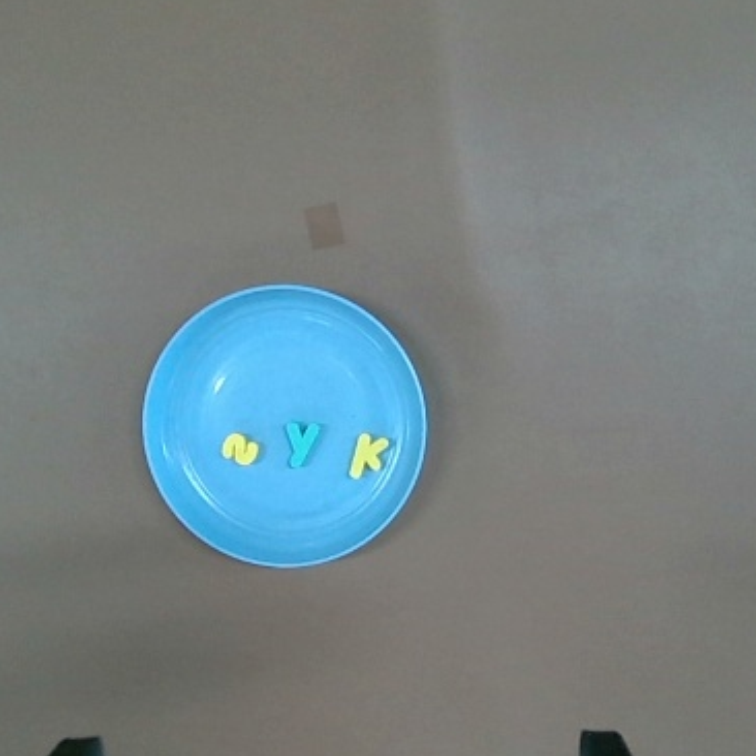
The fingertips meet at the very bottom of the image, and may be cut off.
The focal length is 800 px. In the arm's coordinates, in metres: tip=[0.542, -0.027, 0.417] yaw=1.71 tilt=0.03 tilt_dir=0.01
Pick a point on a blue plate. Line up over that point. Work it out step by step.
Blue plate: at (269, 360)
Spot straight below the gripper: (385, 466)
Offset right in the picture: about -0.081 m
Offset up in the picture: about 0.077 m
Picture right, in the arm's axes = (cos(yaw), sin(yaw)) = (cos(1.71), sin(1.71)) = (-0.139, 0.990)
Picture up, in the arm's axes = (-sin(yaw), cos(yaw)) = (-0.990, -0.139)
Move = offset right * picture right + offset up * picture up = -0.081 * (-0.139, 0.990) + 0.077 * (-0.990, -0.139) = (-0.065, -0.091) m
Target = tip + move = (0.542, -0.027) + (-0.065, -0.091) = (0.477, -0.118) m
Distance to move = sqrt((-0.065)^2 + (-0.091)^2) = 0.112 m
Lined up already (within 0.02 m)? 0.112 >= 0.02, so no
